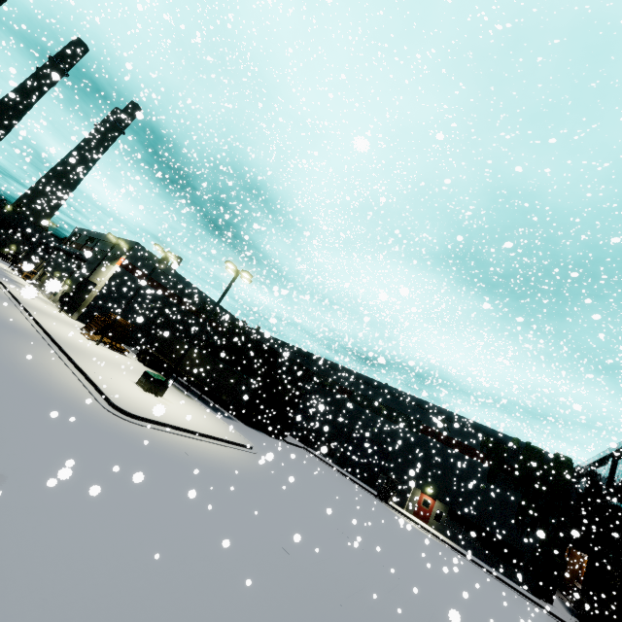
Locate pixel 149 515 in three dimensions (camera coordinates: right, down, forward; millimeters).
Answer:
(-4104, 5188, 7887)

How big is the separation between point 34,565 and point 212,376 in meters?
25.7

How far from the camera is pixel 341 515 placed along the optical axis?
17.7 metres

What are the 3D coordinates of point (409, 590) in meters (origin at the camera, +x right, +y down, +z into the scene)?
(3.96, 11.21, 12.48)

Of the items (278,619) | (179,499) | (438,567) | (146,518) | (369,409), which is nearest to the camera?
(278,619)

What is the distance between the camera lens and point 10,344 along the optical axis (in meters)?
14.9

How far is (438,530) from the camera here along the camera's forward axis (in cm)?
2898

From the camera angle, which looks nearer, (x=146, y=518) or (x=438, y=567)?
(x=146, y=518)

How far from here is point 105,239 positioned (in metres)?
41.8

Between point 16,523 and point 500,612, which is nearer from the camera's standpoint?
point 16,523

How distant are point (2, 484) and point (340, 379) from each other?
36.6 meters

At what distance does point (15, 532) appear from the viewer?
536 cm

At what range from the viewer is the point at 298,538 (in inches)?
275

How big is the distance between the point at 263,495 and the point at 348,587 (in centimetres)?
523

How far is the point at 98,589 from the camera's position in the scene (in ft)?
17.0

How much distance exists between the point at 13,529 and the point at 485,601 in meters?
22.1

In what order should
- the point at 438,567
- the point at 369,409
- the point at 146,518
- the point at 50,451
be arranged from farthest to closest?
the point at 369,409
the point at 438,567
the point at 50,451
the point at 146,518

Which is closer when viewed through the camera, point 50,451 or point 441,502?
point 50,451

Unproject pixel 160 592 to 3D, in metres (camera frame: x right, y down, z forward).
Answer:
(-2.80, 5.25, 5.80)

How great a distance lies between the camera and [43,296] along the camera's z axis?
3859cm

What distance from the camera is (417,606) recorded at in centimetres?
1138

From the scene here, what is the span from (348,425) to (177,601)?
33539mm

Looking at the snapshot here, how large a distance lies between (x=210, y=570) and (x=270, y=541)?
11.3 ft
